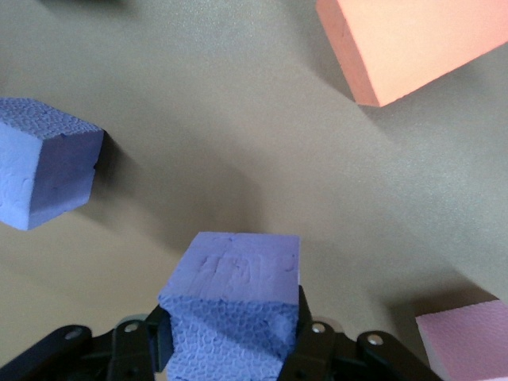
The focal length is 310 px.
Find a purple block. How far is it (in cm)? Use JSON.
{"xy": [464, 339], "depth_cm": 20.1}
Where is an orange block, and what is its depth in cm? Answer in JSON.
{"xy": [394, 45], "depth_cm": 12.8}
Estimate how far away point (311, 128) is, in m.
0.20
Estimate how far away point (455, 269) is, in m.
0.22
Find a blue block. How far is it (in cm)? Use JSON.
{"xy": [50, 148], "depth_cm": 17.0}
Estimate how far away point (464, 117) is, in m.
0.19
